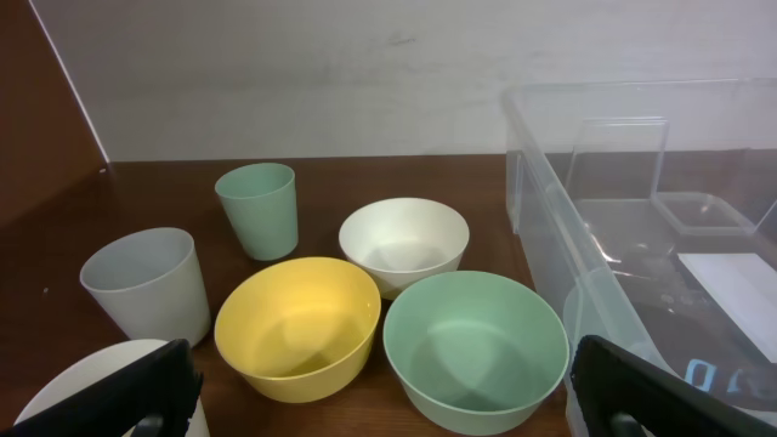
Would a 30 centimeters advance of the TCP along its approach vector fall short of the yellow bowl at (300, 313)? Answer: no
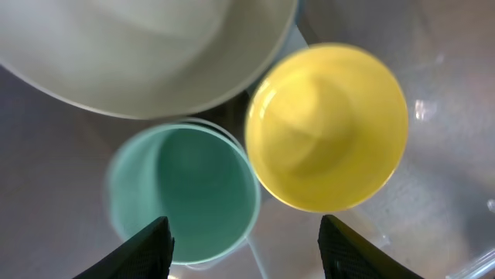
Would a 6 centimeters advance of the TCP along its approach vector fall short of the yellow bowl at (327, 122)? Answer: yes
